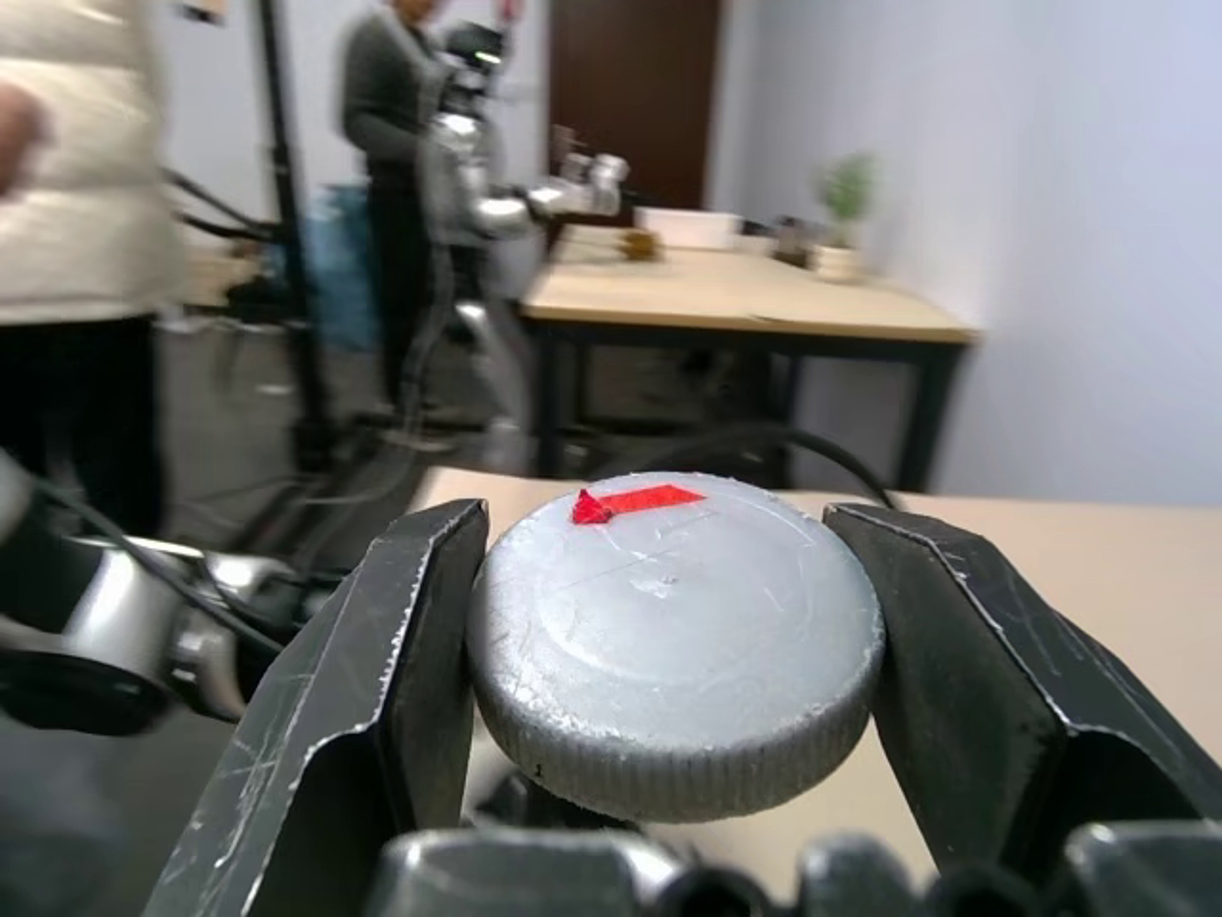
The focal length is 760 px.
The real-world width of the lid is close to 4 cm.
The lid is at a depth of 8 cm.
